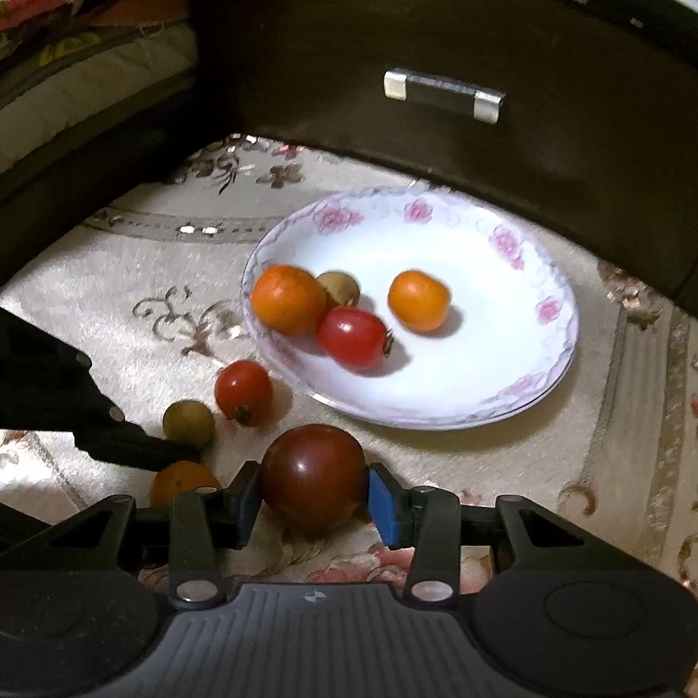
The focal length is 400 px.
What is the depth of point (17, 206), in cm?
25.7
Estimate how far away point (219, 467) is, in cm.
17.9
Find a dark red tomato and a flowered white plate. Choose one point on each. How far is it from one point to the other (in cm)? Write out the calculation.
Dark red tomato: pixel (352, 336), depth ≈ 18.1 cm
Flowered white plate: pixel (505, 343), depth ≈ 19.8 cm
Offset in the image plane ≈ 8.5 cm
Depth offset = 19.8 - 18.1 = 1.7 cm
Straight-line distance = √(offset in the image plane² + depth offset²) = √(8.5² + 1.7²) = 8.7 cm
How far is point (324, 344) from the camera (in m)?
0.189
